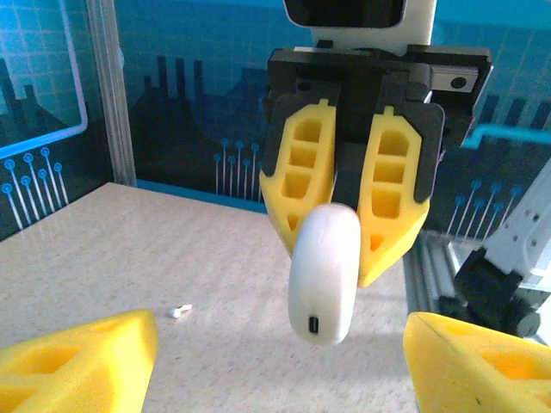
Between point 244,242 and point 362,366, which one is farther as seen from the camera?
point 244,242

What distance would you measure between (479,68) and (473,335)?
116mm

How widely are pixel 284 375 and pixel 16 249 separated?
0.51 metres

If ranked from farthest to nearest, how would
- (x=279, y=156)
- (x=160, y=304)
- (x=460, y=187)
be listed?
(x=460, y=187)
(x=160, y=304)
(x=279, y=156)

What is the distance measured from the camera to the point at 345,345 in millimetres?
452

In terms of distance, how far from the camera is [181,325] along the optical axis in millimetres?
461

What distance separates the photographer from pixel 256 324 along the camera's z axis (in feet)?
1.55

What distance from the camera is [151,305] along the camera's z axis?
19.25 inches

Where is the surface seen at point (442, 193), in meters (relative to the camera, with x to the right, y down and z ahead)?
(0.342, -0.026, 0.680)

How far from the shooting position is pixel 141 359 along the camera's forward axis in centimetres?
8.5

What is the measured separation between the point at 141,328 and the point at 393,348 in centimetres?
44.6

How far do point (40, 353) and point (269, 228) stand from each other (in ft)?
2.07

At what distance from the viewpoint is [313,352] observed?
0.44m

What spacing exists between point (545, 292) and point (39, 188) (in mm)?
823

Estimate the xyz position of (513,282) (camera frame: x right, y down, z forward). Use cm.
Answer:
(25.9, 8.3, 36.0)

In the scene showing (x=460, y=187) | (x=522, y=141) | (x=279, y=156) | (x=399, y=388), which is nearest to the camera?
(x=279, y=156)

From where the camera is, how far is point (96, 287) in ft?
1.68

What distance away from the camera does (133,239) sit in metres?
0.63

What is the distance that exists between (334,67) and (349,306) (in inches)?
3.89

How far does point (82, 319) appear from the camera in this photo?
0.46 metres

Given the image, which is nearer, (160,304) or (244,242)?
(160,304)

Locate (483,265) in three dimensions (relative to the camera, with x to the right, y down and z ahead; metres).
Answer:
(0.248, 0.071, 0.396)

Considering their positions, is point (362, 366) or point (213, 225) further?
point (213, 225)
